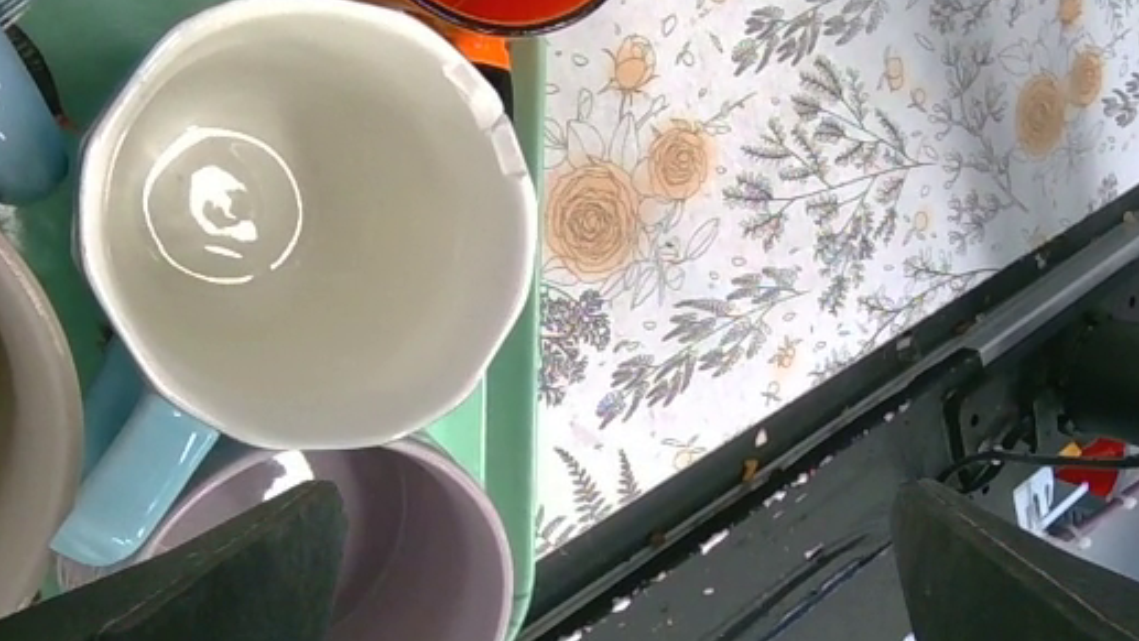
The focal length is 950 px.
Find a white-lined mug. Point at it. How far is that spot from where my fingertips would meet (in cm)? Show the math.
Where the fingertips would meet: at (622, 489), depth ≈ 14.9 cm
White-lined mug: at (305, 247), depth ≈ 25.1 cm
Ahead = object depth - fingertip depth = 25.1 - 14.9 = 10.2 cm
Right of the fingertips ≈ -8.6 cm
Down from the fingertips ≈ -5.1 cm
Straight-line distance = √(ahead² + right² + down²) = √(10.2² + (-8.6)² + (-5.1)²) = 14.3 cm
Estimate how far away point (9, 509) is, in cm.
13.9
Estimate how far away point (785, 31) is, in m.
0.367
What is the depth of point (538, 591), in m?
0.356
